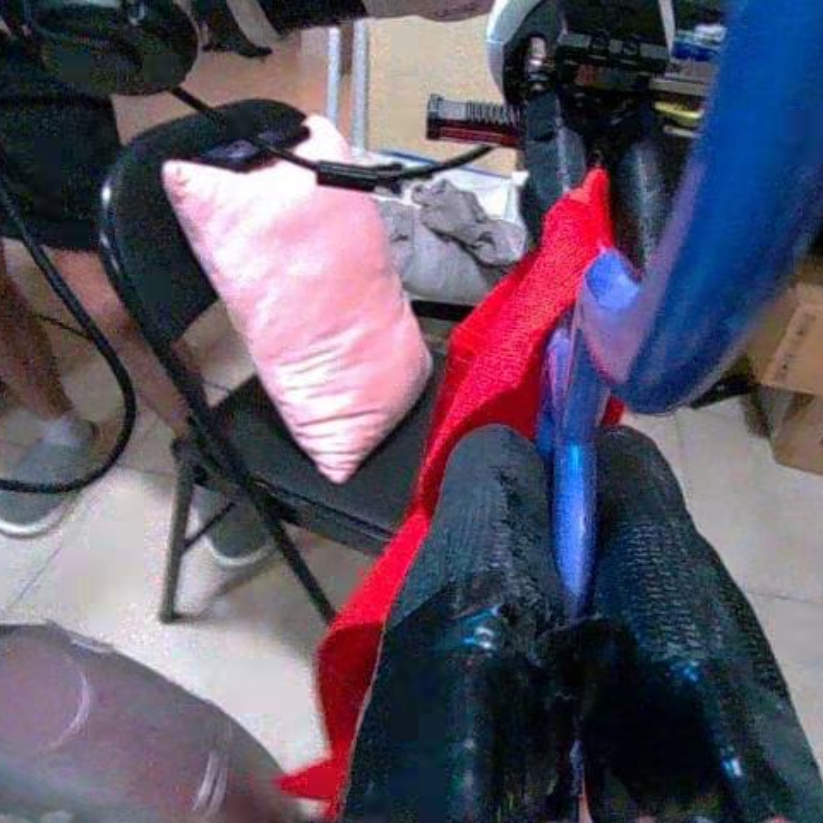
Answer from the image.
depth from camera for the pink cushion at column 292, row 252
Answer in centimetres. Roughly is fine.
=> It's roughly 74 centimetres from the lens.
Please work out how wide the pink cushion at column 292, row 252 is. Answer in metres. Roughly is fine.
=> I'd say 0.20 metres.
